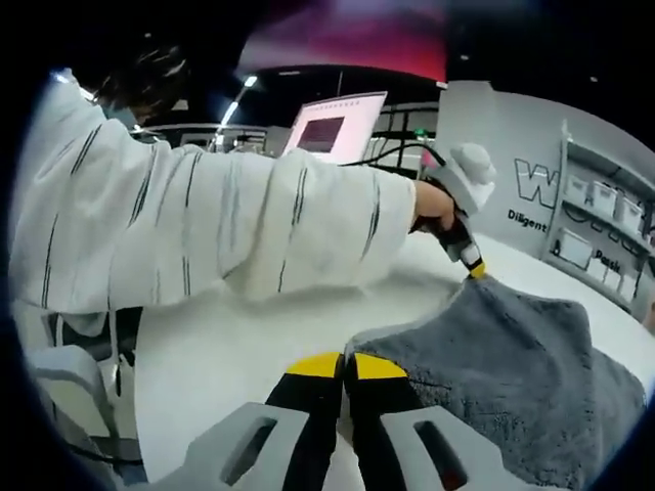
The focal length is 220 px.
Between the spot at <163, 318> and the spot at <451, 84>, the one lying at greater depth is the spot at <451, 84>.
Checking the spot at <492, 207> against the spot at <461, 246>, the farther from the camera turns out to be the spot at <492, 207>.
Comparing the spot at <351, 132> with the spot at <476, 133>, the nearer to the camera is the spot at <351, 132>.
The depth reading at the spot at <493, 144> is 1.90 metres.
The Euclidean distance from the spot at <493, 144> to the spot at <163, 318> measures 3.06 metres.
